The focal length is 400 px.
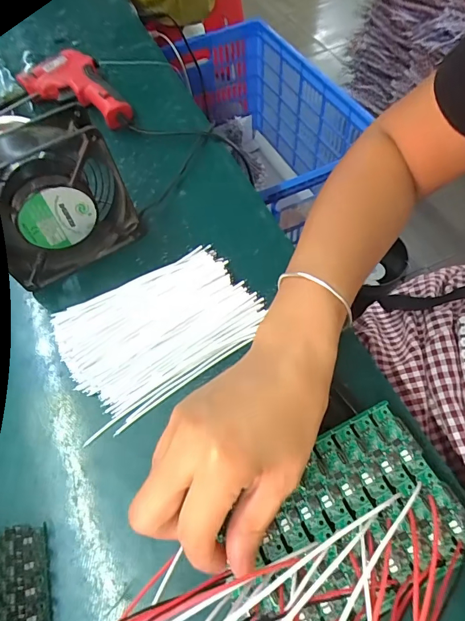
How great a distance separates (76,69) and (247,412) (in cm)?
50.2

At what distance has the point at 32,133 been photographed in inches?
11.54

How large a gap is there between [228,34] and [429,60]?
61.0 centimetres

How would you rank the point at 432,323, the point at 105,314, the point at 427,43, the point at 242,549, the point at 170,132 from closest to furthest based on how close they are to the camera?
the point at 242,549 < the point at 105,314 < the point at 432,323 < the point at 170,132 < the point at 427,43

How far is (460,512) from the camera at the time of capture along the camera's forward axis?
0.741 feet

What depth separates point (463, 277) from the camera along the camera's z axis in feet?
1.527

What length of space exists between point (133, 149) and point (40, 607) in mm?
416

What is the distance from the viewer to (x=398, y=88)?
1369 mm

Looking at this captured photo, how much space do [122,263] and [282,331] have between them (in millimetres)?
197

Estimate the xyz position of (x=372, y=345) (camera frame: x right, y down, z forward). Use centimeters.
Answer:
(14.6, 3.6, 41.6)

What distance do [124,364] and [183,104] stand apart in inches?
13.32

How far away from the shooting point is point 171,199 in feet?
1.333

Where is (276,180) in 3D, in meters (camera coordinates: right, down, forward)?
(0.149, -0.444, 1.364)

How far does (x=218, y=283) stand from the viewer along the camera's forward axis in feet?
1.102

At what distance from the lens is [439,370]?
15.20 inches

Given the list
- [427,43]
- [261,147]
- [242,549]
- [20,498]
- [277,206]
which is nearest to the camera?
[242,549]

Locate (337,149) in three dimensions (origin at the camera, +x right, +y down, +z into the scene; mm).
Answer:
(279, -427, 1056)

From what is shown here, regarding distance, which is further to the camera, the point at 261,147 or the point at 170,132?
the point at 261,147

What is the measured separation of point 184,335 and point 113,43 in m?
0.497

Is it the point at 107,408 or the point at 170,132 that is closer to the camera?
the point at 107,408

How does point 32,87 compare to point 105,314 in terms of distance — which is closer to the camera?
point 105,314

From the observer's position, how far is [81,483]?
28.4 centimetres

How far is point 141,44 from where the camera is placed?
0.543 m
